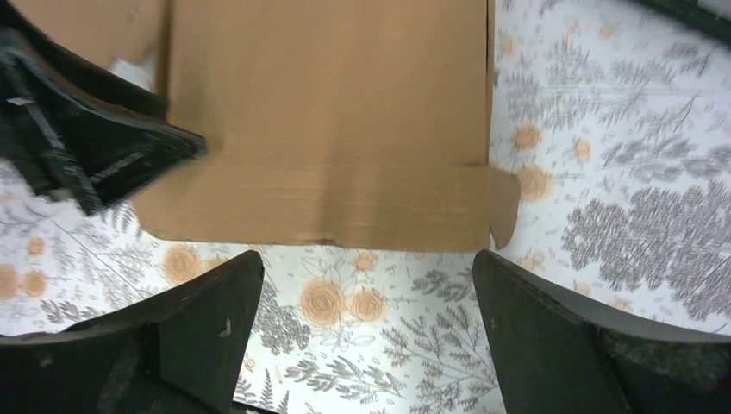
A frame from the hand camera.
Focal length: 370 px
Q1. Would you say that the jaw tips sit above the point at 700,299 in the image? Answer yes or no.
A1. Yes.

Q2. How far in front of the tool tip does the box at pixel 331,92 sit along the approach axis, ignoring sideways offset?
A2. Approximately 16.4 cm.

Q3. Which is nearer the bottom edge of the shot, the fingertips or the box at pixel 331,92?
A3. The fingertips.

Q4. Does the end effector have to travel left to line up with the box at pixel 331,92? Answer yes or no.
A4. yes

